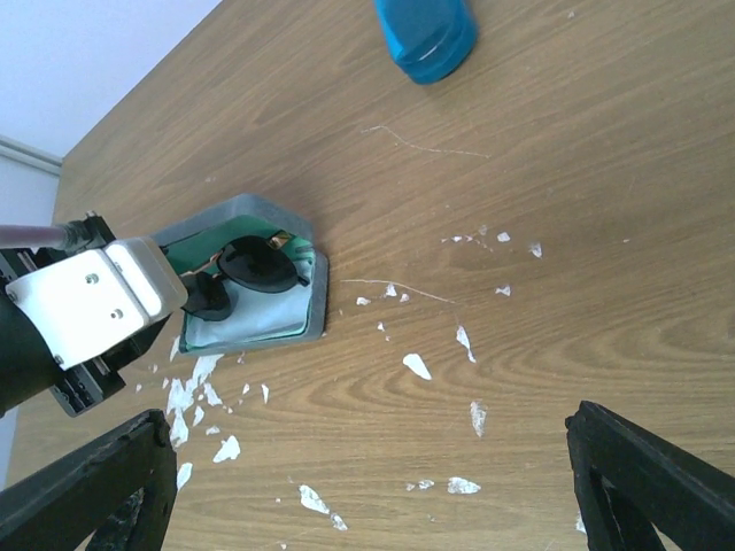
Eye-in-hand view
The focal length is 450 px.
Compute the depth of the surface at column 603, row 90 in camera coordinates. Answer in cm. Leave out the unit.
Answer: 24.2
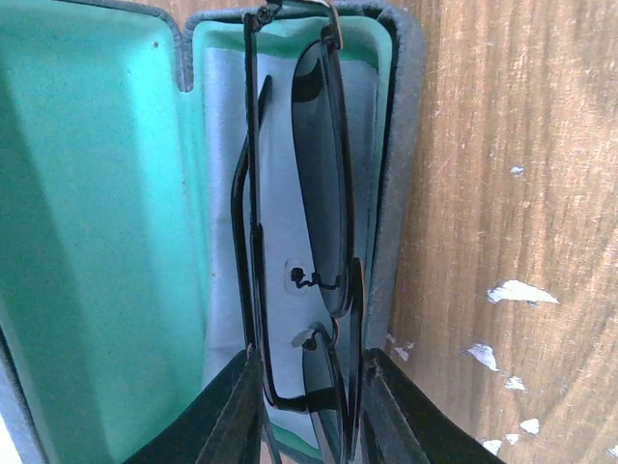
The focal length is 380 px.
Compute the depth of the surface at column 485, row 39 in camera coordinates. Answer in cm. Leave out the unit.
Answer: 8.4
